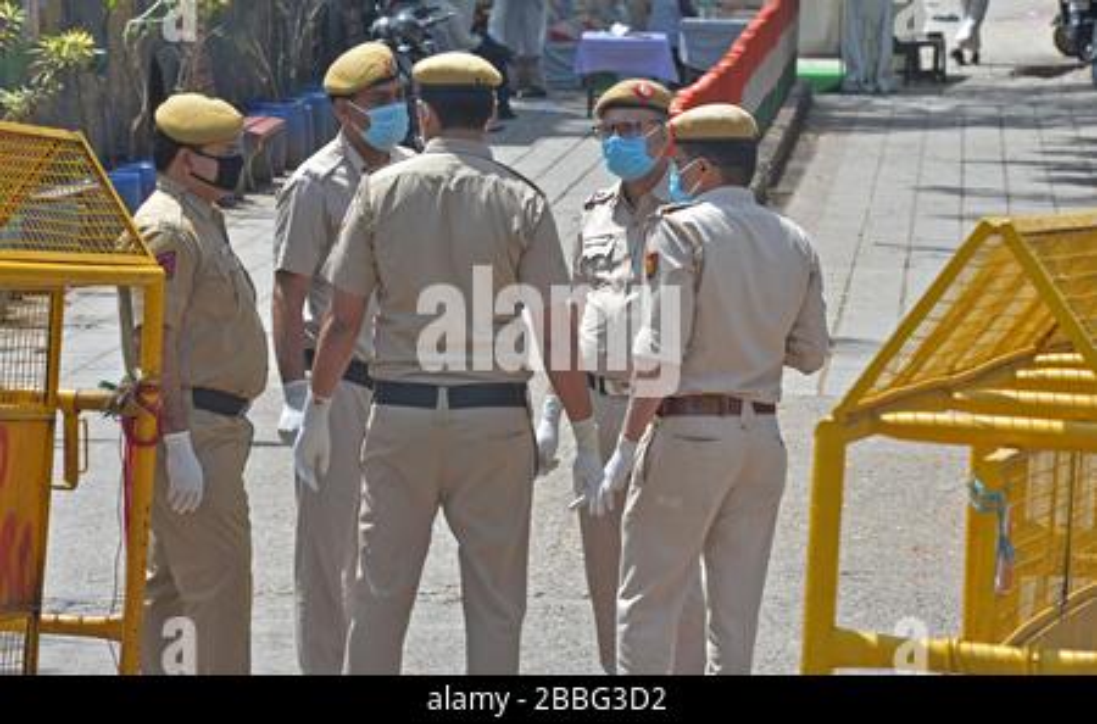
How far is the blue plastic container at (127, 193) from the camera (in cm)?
3322.6
